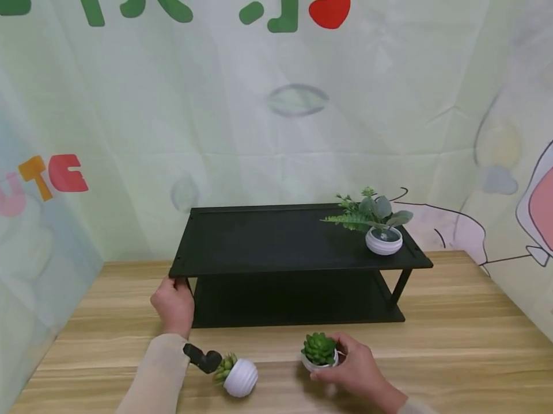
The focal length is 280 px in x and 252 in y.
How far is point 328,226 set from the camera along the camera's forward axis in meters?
0.621

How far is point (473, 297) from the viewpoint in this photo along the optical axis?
665mm

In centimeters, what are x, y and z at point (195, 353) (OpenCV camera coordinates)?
(-12.0, 24.2, 41.3)

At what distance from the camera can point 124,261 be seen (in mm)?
719

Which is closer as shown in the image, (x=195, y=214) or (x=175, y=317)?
(x=175, y=317)

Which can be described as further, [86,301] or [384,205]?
[86,301]

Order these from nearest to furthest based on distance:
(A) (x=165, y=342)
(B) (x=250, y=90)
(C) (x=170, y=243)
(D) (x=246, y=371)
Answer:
(A) (x=165, y=342), (D) (x=246, y=371), (B) (x=250, y=90), (C) (x=170, y=243)

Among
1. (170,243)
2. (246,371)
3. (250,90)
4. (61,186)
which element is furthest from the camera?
(170,243)

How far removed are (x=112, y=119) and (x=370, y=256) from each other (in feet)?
1.867

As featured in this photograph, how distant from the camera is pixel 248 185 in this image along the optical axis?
632 mm

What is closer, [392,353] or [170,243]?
[392,353]

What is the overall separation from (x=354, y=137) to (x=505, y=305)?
0.531 m

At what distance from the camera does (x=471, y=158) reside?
25.82 inches

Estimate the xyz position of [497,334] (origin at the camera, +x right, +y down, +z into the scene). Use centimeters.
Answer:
(44.0, 28.3, 58.8)

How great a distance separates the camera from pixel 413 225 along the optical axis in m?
0.748

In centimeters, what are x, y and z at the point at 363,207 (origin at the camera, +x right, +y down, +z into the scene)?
(15.9, 0.1, 52.9)

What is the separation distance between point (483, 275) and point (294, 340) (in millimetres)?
511

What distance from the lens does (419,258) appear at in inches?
21.02

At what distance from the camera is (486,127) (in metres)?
0.617

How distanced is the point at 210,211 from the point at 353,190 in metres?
0.335

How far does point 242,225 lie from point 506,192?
59.0 cm

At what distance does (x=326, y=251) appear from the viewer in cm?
56.1

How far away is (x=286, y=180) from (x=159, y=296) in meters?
0.362
